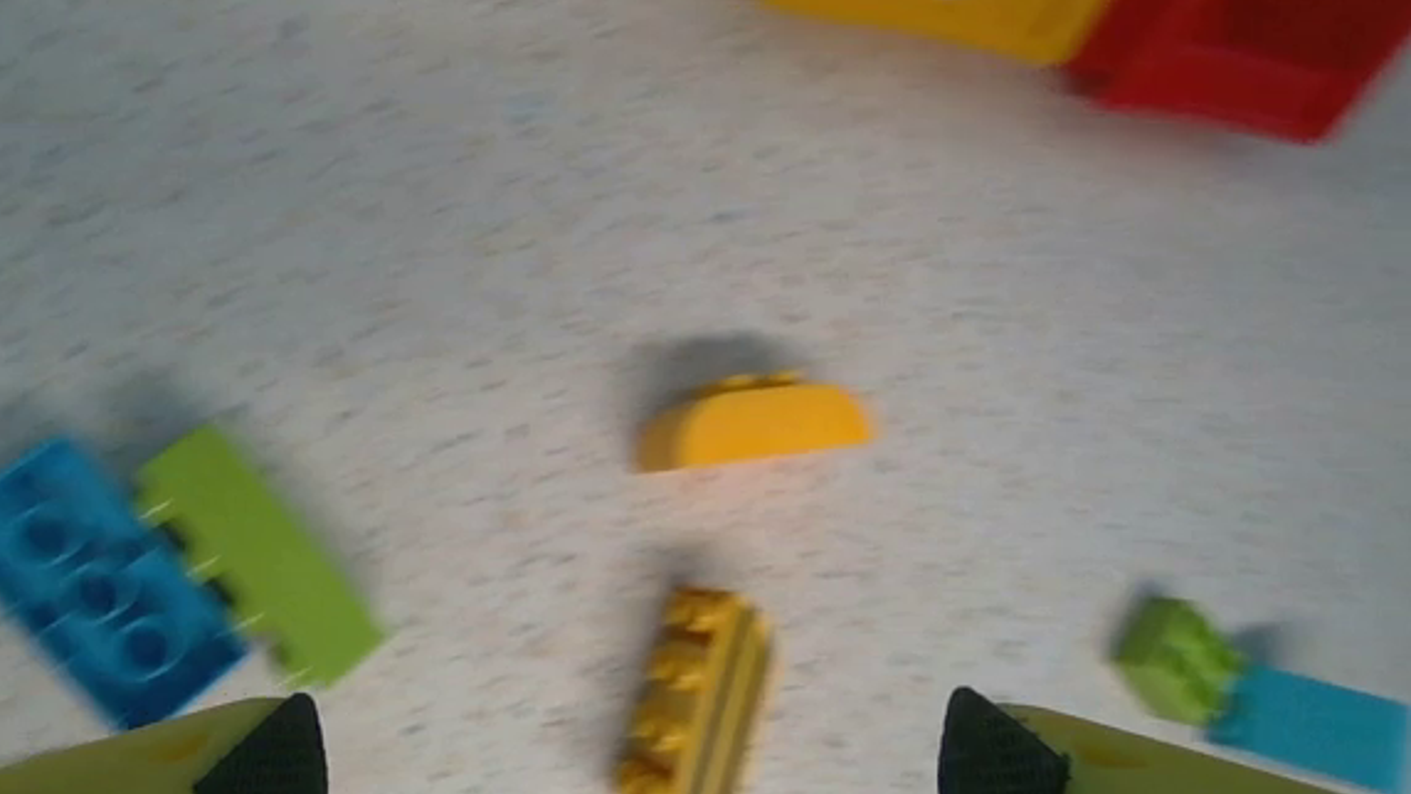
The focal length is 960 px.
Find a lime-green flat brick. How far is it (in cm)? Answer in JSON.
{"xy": [257, 548], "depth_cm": 20.9}
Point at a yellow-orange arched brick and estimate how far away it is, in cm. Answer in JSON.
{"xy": [751, 420], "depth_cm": 26.0}
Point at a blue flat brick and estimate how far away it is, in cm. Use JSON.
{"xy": [85, 578], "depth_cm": 20.5}
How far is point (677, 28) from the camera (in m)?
0.303
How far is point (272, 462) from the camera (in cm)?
24.2
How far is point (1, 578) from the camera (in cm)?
19.8
